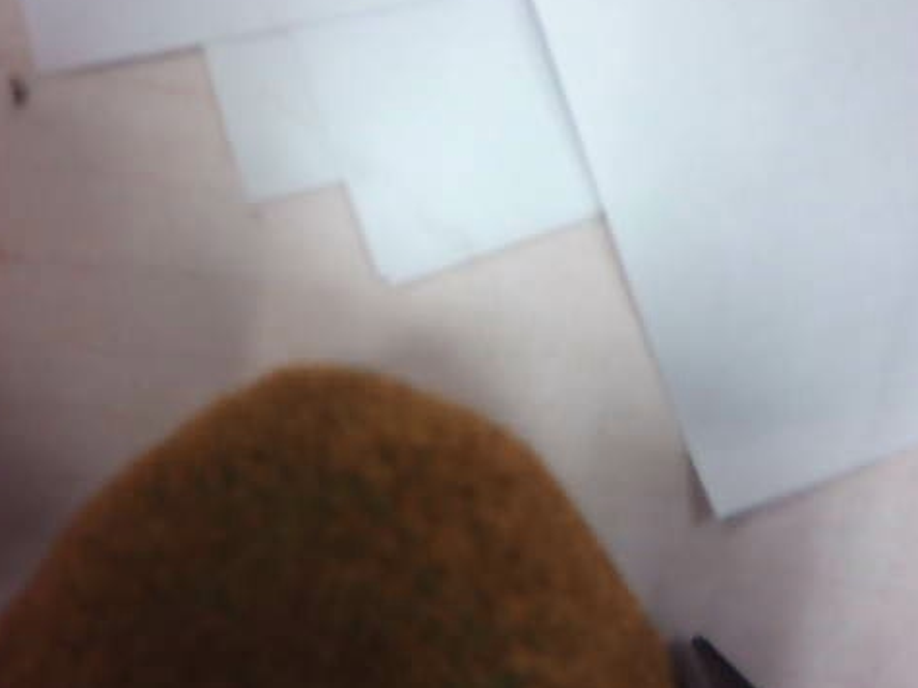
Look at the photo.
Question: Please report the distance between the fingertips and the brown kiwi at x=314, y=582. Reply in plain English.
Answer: The straight-line distance between the gripper tips and the brown kiwi at x=314, y=582 is 0.8cm.

